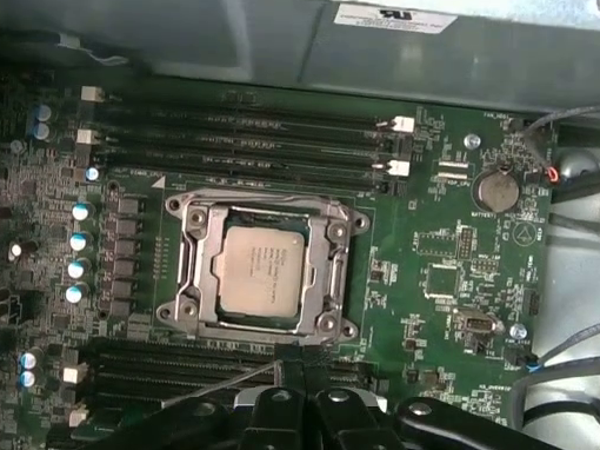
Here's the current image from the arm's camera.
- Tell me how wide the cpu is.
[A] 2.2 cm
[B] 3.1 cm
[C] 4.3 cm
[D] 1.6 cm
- C
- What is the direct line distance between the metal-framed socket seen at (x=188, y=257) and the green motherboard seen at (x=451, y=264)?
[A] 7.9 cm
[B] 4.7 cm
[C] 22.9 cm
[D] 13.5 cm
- D
